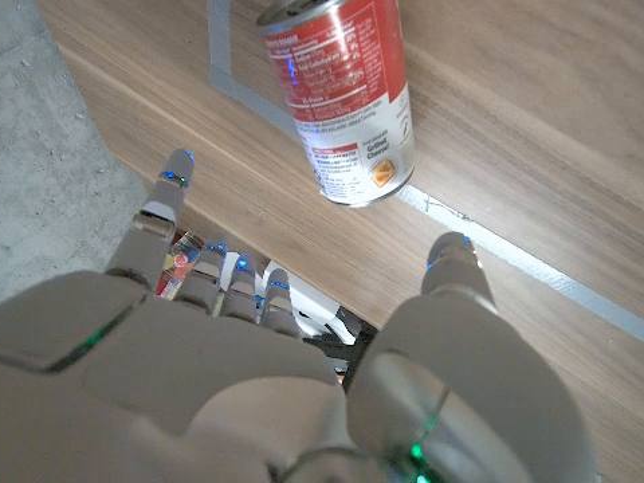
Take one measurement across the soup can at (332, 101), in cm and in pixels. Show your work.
Actual size ≈ 6.2 cm
Endpoints: (289, 107), (408, 92)
Apparent size = √((408 − 289)² + (107 − 92)²) = 120 px
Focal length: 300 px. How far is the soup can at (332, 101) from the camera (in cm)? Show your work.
Depth = focal length × actual size ÷ apparent size = 300 × 6.2 ÷ 120 = 15.5 cm
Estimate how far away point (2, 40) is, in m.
0.298
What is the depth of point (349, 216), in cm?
30.2
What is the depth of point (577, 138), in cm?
16.4
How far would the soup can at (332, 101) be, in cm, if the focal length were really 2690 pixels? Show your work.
Depth = focal length × actual size ÷ apparent size = 2690 × 6.2 ÷ 120 = 139.0 cm
